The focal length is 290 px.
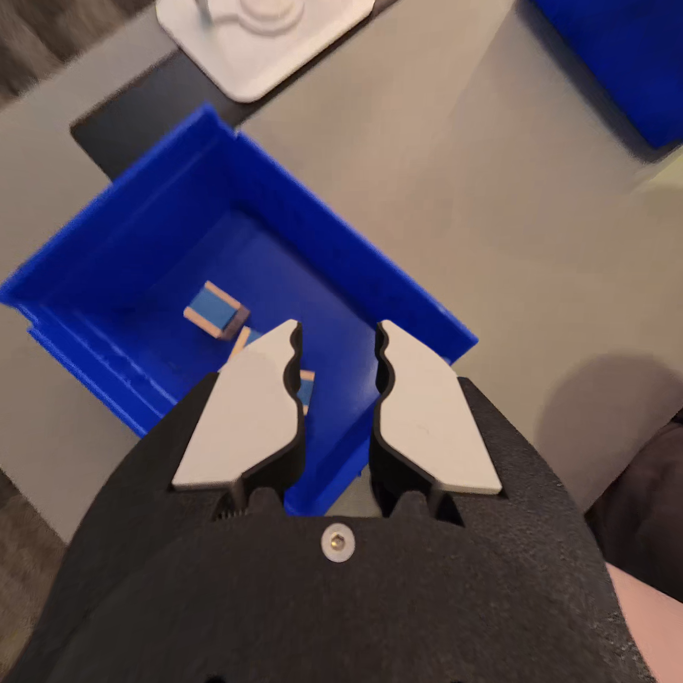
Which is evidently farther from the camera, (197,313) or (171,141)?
(197,313)

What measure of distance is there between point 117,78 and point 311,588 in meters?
0.51

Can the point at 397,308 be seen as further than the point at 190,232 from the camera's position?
No

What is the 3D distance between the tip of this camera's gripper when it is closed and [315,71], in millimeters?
370

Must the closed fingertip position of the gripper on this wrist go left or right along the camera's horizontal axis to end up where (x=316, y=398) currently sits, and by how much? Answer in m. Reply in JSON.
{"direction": "left", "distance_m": 0.026}

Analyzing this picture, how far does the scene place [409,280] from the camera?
21.7cm

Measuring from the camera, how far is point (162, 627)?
4.0 centimetres

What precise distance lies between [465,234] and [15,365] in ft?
1.64

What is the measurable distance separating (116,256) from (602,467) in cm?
53.0

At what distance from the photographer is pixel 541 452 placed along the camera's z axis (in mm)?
313

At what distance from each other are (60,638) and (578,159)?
20.39 inches

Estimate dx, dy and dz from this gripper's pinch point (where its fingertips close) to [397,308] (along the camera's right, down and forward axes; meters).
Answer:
(0.052, -0.022, 0.120)

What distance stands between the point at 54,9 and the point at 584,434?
2095 millimetres

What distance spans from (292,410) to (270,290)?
0.826ft

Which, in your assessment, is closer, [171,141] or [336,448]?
[171,141]

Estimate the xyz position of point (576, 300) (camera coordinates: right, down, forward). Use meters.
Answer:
(0.271, -0.048, 0.329)

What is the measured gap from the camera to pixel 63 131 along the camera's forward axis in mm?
318

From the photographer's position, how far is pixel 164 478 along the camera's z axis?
0.06 metres

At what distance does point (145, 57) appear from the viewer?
0.33 metres

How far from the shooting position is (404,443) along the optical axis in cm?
7.2

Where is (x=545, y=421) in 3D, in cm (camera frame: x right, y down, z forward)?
(22.5, 8.8, 31.6)

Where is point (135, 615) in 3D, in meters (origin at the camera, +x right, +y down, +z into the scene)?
(-0.029, 0.039, 0.041)

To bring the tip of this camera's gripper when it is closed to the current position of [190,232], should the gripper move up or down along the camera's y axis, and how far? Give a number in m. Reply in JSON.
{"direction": "up", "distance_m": 0.104}

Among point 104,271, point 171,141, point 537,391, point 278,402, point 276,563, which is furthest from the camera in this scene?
point 537,391

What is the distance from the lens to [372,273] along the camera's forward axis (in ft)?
0.80

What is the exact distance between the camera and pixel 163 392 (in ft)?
0.82

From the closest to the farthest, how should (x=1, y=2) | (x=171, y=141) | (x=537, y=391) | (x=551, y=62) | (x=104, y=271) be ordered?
(x=171, y=141), (x=104, y=271), (x=537, y=391), (x=551, y=62), (x=1, y=2)
